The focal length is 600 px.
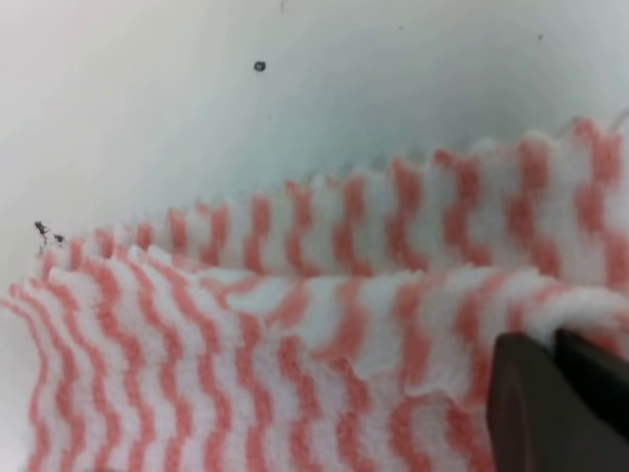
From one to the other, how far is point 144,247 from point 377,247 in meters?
0.075

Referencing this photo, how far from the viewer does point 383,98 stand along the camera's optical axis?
16.0cm

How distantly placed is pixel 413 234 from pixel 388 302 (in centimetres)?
1.8

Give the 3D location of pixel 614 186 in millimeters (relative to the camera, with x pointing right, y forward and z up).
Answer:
(65, 127, 14)

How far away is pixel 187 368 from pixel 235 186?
54 mm

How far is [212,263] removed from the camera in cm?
17.4

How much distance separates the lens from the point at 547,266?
13.2 cm

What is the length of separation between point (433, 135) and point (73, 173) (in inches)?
4.88

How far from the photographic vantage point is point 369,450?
147mm

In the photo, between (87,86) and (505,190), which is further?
(87,86)

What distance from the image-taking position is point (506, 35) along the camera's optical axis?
148mm

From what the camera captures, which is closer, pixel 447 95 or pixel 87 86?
pixel 447 95

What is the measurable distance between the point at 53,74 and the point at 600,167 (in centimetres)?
17.7

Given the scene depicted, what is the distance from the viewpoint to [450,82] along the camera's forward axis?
6.03 inches

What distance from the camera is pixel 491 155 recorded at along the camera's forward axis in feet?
0.460

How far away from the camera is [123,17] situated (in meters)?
0.198

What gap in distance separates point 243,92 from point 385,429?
103 mm

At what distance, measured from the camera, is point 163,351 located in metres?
0.168

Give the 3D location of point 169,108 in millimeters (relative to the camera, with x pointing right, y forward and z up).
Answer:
(-42, 190, 46)

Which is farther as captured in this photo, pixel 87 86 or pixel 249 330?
pixel 87 86

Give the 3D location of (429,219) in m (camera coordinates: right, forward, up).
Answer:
(0.031, 0.145, 0.008)
